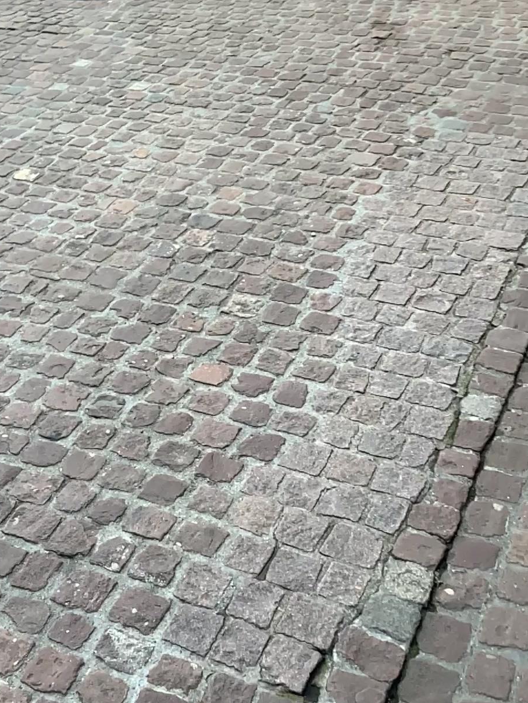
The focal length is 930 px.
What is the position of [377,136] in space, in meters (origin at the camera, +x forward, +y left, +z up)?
(3.69, -0.45, 0.84)

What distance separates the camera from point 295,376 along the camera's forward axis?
7.92 feet

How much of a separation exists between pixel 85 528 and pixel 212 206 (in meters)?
1.56

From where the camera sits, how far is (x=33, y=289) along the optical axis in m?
2.83

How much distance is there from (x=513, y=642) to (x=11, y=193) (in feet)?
8.21

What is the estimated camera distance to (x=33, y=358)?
8.29 ft

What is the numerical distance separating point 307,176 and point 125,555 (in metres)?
1.89

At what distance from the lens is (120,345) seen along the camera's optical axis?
256 cm

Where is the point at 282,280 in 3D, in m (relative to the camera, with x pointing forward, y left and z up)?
(2.81, -0.05, 0.21)

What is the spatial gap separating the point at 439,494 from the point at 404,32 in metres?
3.43

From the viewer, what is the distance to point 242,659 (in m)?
1.68

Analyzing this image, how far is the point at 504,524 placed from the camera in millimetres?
1943

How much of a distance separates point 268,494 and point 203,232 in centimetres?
127

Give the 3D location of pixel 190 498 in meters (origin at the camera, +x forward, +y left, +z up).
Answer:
(2.04, 0.16, -0.33)

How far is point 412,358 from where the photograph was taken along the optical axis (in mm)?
2455

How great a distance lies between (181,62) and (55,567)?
10.9 ft

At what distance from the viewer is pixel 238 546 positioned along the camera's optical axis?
1916 millimetres

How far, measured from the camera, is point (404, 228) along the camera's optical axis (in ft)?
9.97
